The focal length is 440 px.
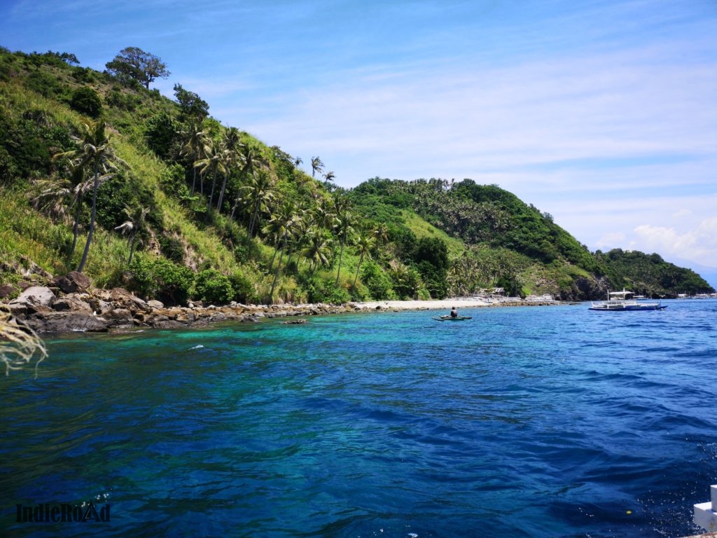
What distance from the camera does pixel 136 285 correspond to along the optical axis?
1626 inches

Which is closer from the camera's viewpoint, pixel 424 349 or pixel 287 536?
pixel 287 536

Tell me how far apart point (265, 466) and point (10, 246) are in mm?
36288

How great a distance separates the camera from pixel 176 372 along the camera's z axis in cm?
1730

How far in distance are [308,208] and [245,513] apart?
237ft

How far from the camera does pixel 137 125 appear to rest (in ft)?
209

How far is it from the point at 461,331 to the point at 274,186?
44239mm

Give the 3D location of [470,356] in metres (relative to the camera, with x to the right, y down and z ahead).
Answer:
(5.76, 4.47, 22.34)

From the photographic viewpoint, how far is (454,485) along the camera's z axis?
296 inches

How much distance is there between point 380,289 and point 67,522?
72.1 metres

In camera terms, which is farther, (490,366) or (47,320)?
(47,320)

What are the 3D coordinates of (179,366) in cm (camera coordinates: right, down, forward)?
(-757, 413, 1845)

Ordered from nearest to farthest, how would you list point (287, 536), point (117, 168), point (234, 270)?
point (287, 536) < point (117, 168) < point (234, 270)

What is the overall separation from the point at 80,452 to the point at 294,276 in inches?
2163

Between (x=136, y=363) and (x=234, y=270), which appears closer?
(x=136, y=363)

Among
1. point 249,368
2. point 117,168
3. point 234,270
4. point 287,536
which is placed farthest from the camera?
point 234,270

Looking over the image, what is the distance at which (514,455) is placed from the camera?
29.0 feet

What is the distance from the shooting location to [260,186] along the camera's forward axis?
191ft

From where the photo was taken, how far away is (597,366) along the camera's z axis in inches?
743

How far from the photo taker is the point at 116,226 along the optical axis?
148ft

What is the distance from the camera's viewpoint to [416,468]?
8305mm

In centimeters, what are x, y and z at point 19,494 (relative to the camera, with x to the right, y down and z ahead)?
(-549, 366, 707)

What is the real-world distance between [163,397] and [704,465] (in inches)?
530
